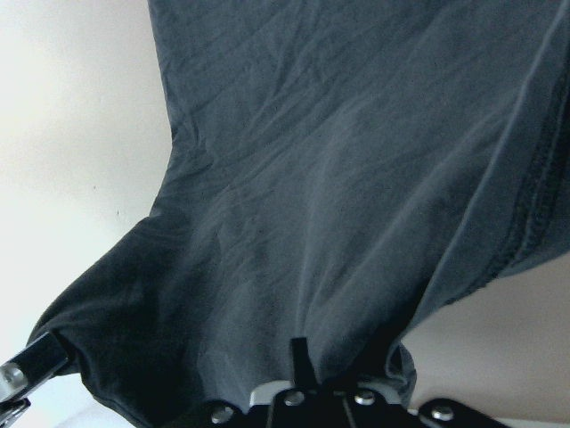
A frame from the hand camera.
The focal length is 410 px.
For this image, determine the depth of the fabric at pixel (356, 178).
The fabric at pixel (356, 178) sits about 22.8 cm away.
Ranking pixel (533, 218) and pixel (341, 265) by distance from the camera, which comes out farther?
It would be pixel (341, 265).
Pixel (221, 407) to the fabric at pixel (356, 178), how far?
About 14.9 cm apart.
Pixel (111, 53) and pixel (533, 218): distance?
I'd say 42.6 cm.
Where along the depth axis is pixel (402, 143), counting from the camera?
It's roughly 22.9 cm from the lens.
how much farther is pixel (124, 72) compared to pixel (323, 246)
Pixel (124, 72) is farther by 21.0 cm.
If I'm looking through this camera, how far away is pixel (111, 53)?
Somewhere near 43.4 cm.
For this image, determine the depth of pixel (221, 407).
Pixel (221, 407) sits about 11.0 cm away.
